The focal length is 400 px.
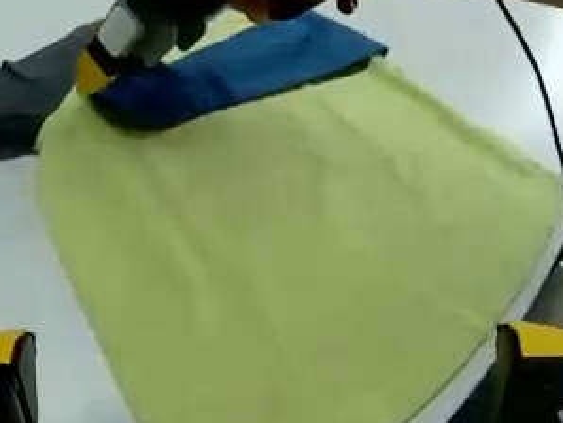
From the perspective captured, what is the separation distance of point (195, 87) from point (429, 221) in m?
0.20

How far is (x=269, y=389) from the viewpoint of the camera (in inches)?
6.58

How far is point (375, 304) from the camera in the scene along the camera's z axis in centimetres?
20.5

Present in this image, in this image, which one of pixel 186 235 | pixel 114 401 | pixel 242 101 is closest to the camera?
pixel 114 401

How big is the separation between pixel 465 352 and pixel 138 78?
0.985 feet

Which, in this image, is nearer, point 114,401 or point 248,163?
point 114,401

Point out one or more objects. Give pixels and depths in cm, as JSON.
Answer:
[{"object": "blue sleeve", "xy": [238, 65], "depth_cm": 33.1}, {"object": "yellow T-shirt", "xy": [295, 248], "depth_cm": 22.1}]

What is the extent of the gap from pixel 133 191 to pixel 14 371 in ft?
0.53

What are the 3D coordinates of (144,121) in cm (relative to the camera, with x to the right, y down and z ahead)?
(-9.7, -6.2, 26.8)

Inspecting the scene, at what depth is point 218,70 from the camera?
1.052 ft

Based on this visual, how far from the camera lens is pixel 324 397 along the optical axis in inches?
6.63

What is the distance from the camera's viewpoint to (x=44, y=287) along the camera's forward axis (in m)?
0.18

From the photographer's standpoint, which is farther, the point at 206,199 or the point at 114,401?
the point at 206,199

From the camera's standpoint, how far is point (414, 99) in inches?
13.98

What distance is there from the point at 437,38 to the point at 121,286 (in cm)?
51.0

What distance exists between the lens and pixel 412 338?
0.20 metres

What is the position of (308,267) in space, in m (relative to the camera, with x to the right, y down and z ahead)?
(0.015, 0.030, 0.214)

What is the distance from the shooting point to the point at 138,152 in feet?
0.82
